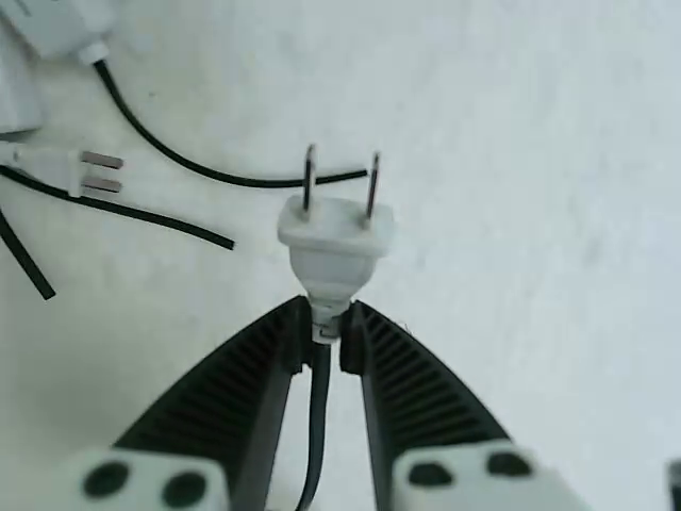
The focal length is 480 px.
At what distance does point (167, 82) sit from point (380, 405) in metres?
0.162

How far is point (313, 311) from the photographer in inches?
5.19

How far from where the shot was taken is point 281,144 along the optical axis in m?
0.205

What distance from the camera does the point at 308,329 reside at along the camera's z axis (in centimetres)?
12.9

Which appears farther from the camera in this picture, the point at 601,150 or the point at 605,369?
the point at 605,369

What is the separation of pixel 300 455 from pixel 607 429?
0.158 m

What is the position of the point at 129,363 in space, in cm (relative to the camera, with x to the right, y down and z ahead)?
(-10.1, 5.6, 23.9)

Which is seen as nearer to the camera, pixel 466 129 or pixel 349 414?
pixel 466 129

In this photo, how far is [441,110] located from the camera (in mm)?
200

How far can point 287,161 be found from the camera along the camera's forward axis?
20.7cm

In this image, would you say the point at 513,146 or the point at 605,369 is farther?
the point at 605,369

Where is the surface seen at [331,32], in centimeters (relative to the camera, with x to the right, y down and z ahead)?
(-0.1, -8.6, 19.2)

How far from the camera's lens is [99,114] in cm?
20.2

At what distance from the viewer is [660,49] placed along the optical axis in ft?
0.636

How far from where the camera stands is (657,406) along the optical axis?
0.794ft

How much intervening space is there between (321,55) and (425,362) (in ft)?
0.452

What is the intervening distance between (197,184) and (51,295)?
0.088m
